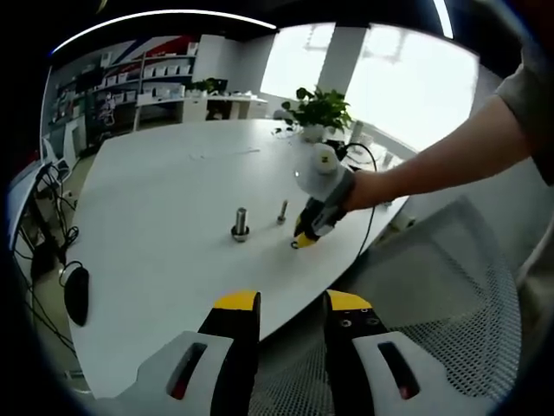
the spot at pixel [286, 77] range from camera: 320 centimeters.
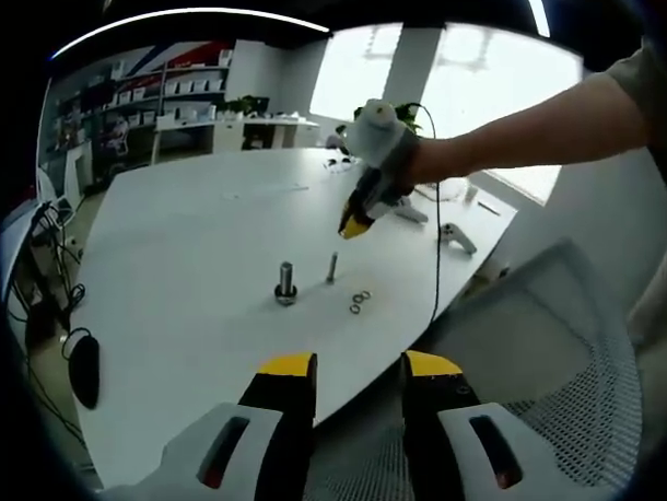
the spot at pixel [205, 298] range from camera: 33 centimeters.
